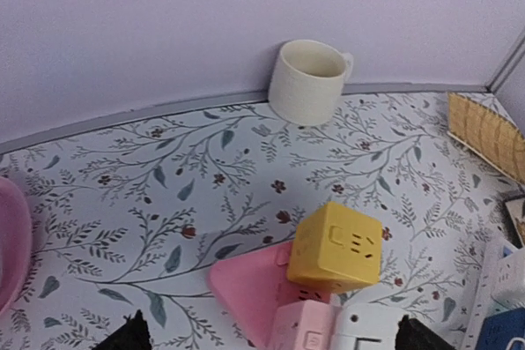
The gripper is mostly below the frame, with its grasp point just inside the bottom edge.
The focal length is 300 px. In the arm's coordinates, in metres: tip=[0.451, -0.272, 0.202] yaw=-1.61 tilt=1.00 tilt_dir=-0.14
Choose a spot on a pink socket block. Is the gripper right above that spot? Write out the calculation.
Pink socket block: pixel (303, 326)
Spot straight below the gripper: (242, 347)
Error right in the image ≈ 0.037 m
Error up in the image ≈ 0.013 m
Image right, in the arm's axes = (cos(yaw), sin(yaw)) = (cos(-1.61), sin(-1.61)) = (-0.039, -0.999)
Image up, in the arm's axes = (-sin(yaw), cos(yaw)) = (0.999, -0.039)
Move = error right × image right + error up × image up = 0.037 × (-0.039, -0.999) + 0.013 × (0.999, -0.039) = (0.012, -0.037) m
Goal = tip + move = (0.451, -0.272) + (0.012, -0.037) = (0.463, -0.309) m
Distance to move = √(0.012² + (-0.037)²) = 0.039 m
Lined up (within 0.02 m)? 0.039 ≥ 0.02, so no
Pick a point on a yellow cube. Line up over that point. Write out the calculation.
Yellow cube: pixel (338, 242)
Spot straight below the gripper: (242, 347)
Error right in the image ≈ 0.066 m
Error up in the image ≈ 0.077 m
Image right, in the arm's axes = (cos(yaw), sin(yaw)) = (cos(-1.61), sin(-1.61)) = (-0.039, -0.999)
Image up, in the arm's axes = (-sin(yaw), cos(yaw)) = (0.999, -0.039)
Move = error right × image right + error up × image up = 0.066 × (-0.039, -0.999) + 0.077 × (0.999, -0.039) = (0.074, -0.069) m
Goal = tip + move = (0.451, -0.272) + (0.074, -0.069) = (0.525, -0.341) m
Distance to move = √(0.074² + (-0.069)²) = 0.101 m
Lined up to begin with (within 0.02 m)? 0.101 ≥ 0.02, so no
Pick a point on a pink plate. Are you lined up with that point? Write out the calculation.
Pink plate: pixel (11, 214)
Spot straight below the gripper: (242, 347)
Error right in the image ≈ -0.292 m
Error up in the image ≈ 0.106 m
Image right, in the arm's axes = (cos(yaw), sin(yaw)) = (cos(-1.61), sin(-1.61)) = (-0.039, -0.999)
Image up, in the arm's axes = (-sin(yaw), cos(yaw)) = (0.999, -0.039)
Move = error right × image right + error up × image up = -0.292 × (-0.039, -0.999) + 0.106 × (0.999, -0.039) = (0.117, 0.288) m
Goal = tip + move = (0.451, -0.272) + (0.117, 0.288) = (0.568, 0.016) m
Distance to move = √(0.117² + 0.288²) = 0.311 m
Lined up (within 0.02 m)? 0.311 ≥ 0.02, so no
